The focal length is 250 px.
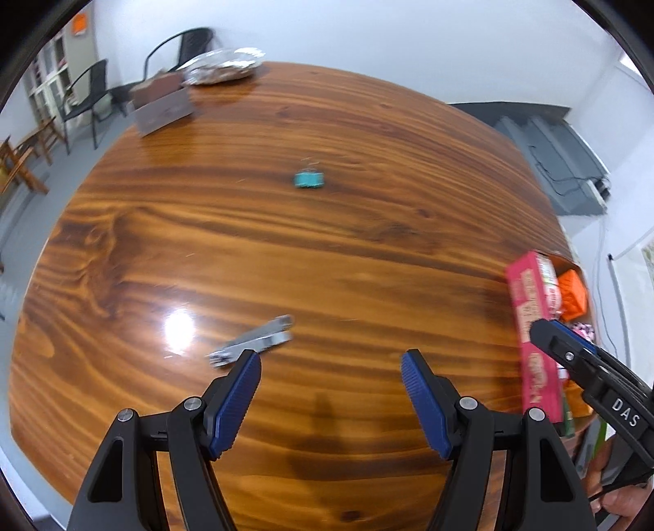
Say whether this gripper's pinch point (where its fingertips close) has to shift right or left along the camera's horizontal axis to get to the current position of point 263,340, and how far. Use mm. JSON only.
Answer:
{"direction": "left", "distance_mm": 54}

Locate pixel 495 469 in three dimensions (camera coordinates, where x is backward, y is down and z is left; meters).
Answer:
(-0.181, 0.204, -0.184)

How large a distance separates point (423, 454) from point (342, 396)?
0.323ft

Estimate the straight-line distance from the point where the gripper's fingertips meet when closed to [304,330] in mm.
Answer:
85

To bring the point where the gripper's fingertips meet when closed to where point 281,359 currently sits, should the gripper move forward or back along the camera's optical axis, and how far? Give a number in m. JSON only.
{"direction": "forward", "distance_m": 0.068}

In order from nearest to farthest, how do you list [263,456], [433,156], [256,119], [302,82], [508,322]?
[263,456] < [508,322] < [256,119] < [433,156] < [302,82]

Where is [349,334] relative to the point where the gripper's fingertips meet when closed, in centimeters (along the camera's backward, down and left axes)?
(-8.7, 0.6, -1.6)

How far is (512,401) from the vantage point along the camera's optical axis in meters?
0.216

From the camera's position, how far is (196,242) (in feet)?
0.742

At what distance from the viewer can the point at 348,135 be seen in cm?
34.0

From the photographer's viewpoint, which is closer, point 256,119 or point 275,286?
point 275,286

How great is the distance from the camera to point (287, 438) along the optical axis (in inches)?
6.84

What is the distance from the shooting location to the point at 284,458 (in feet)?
0.544

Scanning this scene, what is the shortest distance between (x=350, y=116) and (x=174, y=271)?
37.9cm

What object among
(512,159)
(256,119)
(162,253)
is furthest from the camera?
(512,159)

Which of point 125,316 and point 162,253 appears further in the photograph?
point 162,253

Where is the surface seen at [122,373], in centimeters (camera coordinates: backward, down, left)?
(-16.1, 7.9, 19.1)

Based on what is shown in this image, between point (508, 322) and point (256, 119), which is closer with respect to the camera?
point (508, 322)

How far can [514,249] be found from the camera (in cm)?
31.5

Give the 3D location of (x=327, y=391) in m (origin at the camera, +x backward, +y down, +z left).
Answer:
(-0.195, 0.086, 0.003)

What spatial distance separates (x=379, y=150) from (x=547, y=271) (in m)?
0.300

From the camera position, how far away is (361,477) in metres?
0.168

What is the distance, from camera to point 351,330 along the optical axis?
220 millimetres

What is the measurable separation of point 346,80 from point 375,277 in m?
0.530

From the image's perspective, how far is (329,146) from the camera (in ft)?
1.047

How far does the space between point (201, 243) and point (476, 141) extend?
601 millimetres

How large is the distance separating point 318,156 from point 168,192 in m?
0.201
